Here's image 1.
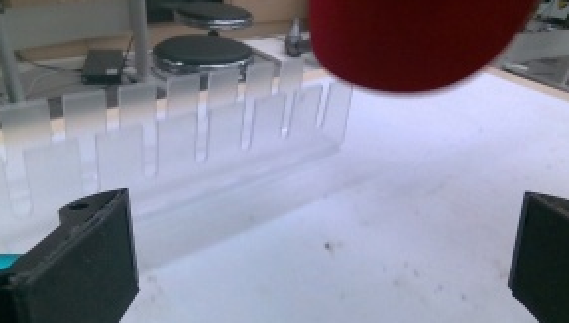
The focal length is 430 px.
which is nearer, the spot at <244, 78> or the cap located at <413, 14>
cap located at <413, 14>

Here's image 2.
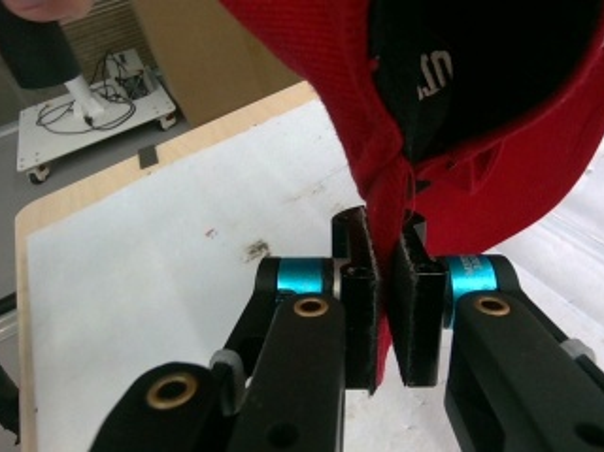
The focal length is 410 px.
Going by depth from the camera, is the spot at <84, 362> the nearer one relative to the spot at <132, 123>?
yep

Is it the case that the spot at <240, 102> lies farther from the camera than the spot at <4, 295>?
yep

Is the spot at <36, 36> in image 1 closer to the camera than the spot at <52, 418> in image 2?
nope

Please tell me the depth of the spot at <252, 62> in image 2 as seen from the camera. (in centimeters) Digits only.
177.1

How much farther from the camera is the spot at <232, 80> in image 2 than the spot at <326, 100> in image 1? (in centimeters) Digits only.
141.4

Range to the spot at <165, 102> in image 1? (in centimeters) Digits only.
33.8

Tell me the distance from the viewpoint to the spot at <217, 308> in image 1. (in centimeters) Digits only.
23.3

